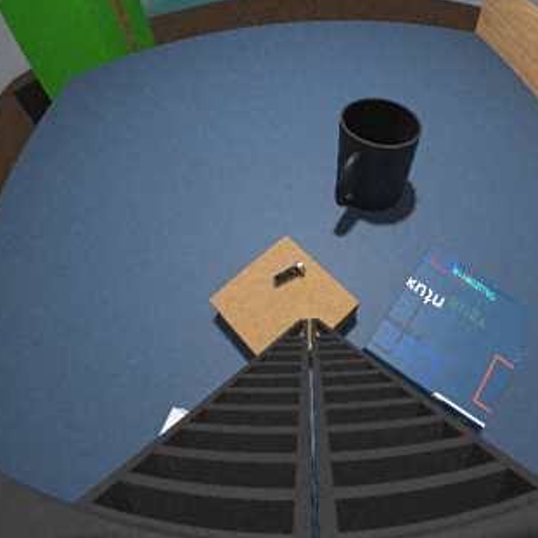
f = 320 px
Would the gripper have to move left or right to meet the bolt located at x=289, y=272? Left.
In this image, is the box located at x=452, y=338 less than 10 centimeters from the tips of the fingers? No.
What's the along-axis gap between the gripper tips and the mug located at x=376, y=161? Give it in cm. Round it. 17 centimeters.
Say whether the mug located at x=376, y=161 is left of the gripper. No.
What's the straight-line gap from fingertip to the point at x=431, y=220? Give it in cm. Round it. 27 centimeters.
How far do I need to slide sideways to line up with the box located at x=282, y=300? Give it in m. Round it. Left 0.02 meters.
